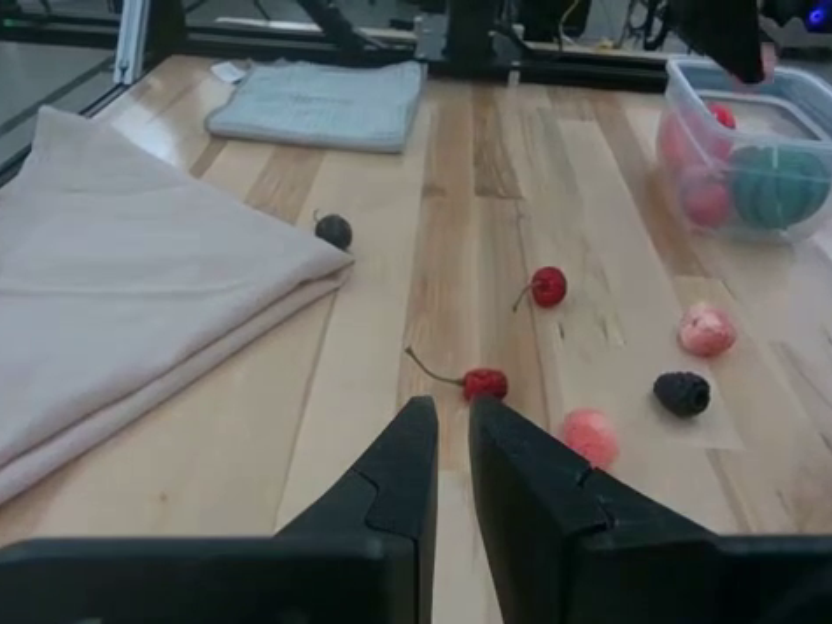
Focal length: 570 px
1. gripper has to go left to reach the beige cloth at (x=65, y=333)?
yes
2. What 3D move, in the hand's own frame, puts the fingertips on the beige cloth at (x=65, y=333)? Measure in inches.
left by 7.4 in, down by 2.2 in and forward by 7.2 in
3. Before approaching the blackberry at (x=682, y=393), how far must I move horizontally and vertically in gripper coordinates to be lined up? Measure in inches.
right by 5.1 in and down by 3.1 in
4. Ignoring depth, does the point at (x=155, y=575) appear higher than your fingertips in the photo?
no
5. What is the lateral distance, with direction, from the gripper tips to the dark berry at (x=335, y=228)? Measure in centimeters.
left by 5.3 cm
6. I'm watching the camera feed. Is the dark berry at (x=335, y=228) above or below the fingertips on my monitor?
above
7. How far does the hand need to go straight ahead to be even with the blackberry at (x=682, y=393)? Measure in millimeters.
156 mm
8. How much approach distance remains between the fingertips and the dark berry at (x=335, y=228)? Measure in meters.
0.277 m
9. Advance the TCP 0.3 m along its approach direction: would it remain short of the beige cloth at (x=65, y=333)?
no
